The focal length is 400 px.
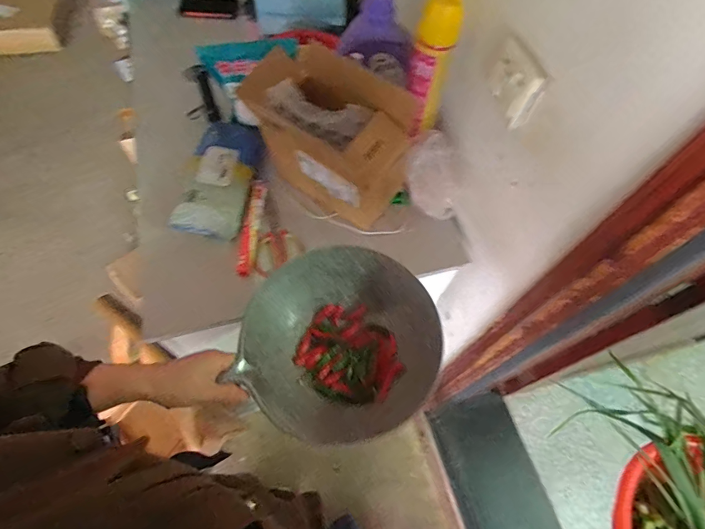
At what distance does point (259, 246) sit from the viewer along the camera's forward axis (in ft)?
2.492

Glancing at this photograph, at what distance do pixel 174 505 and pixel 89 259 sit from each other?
5.143 ft

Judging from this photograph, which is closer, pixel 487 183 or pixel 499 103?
pixel 499 103

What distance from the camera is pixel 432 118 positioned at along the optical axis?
76.2 centimetres

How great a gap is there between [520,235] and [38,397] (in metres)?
0.642

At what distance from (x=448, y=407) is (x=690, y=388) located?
2.916ft

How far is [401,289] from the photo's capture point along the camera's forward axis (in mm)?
519

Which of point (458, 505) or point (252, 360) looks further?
point (458, 505)

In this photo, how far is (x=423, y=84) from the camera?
66.0cm

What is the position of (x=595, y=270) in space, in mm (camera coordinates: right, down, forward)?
(296, 8, 490)

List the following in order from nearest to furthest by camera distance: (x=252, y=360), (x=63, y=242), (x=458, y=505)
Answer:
(x=252, y=360)
(x=458, y=505)
(x=63, y=242)

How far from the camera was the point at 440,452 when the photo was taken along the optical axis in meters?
1.317

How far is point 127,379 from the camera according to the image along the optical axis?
1.394 feet

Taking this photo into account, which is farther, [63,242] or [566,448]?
[63,242]

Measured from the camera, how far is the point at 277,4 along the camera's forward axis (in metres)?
0.901

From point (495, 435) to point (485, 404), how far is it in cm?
9.8

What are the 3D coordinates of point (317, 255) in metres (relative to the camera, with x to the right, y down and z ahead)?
(-0.047, -0.012, 0.538)

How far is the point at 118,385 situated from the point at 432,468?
1.145 metres

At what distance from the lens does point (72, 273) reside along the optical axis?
1.525 m

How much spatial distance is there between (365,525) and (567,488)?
2.111 feet

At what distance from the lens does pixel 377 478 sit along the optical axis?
130.0 cm

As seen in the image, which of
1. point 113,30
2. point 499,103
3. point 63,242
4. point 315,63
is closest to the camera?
point 499,103

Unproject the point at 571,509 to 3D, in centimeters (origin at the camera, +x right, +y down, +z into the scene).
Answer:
(67.3, 75.1, 123.7)
